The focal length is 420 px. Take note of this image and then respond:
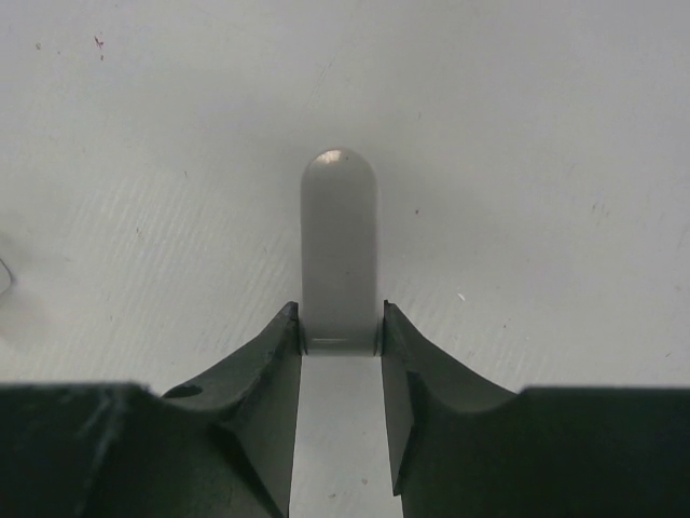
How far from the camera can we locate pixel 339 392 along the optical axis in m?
0.20

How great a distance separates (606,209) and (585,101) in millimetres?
54

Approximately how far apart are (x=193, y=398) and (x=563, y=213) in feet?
0.64

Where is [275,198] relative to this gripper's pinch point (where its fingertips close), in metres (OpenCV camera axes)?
(-0.032, -0.048, 0.050)

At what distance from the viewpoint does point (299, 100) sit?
0.20m

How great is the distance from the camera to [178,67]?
0.646 ft

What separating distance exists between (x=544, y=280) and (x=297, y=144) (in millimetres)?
137

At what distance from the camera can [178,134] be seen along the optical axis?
0.646 ft

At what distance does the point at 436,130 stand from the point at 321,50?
67mm

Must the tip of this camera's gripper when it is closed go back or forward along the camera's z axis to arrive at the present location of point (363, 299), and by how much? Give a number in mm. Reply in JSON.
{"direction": "back", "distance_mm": 29}

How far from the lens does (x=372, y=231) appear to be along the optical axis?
0.12 metres

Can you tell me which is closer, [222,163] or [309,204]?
[309,204]

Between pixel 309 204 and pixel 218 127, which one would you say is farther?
pixel 218 127

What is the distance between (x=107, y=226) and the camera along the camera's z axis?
0.643ft

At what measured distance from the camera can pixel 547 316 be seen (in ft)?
0.67

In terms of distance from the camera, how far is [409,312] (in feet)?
0.66

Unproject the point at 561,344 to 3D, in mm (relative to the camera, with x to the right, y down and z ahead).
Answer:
(105, 41, 205)

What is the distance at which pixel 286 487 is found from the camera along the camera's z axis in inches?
3.94

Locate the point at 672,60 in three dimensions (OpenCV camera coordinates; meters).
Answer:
(0.162, -0.100, 0.207)

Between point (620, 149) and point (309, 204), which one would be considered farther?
point (620, 149)

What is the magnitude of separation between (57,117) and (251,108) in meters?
0.09

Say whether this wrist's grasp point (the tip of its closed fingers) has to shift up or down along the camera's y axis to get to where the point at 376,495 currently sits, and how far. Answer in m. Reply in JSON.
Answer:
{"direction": "down", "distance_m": 0.095}

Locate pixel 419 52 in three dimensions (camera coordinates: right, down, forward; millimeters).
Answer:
(35, -101, 201)

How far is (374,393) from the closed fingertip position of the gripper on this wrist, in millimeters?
70

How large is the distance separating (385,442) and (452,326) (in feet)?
0.21
